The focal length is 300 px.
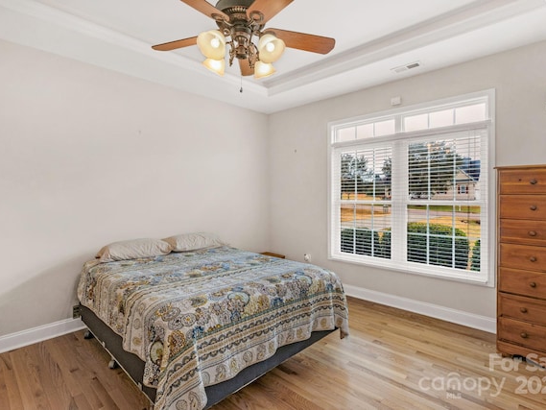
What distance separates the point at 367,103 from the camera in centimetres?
373

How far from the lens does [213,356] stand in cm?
175

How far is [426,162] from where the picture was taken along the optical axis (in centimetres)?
330

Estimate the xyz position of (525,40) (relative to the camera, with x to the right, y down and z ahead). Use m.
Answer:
(2.18, -1.42, 2.56)

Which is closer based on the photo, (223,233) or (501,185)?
(501,185)

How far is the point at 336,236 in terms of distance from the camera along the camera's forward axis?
13.7ft

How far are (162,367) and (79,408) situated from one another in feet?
2.81

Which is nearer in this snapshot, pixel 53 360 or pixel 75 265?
pixel 53 360

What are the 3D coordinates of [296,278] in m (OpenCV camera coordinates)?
(0.19, 0.58, 2.38)

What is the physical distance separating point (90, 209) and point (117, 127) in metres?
0.93

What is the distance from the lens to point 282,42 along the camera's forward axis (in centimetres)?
192

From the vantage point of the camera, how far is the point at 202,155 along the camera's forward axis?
4094 mm

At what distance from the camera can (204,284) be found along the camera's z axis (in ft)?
7.25

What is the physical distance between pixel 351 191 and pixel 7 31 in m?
3.76

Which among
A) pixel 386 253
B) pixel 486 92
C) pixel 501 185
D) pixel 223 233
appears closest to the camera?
pixel 501 185

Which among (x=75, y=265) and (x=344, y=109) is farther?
(x=344, y=109)

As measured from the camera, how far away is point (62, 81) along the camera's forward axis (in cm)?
299

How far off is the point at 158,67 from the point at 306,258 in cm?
305

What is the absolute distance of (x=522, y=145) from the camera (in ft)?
8.79

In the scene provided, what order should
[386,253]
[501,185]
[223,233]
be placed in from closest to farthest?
[501,185] < [386,253] < [223,233]

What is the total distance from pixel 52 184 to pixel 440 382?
3.67 m

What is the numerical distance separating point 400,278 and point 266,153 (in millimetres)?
2740

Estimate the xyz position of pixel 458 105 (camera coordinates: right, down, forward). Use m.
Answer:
(1.91, -1.03, 3.08)
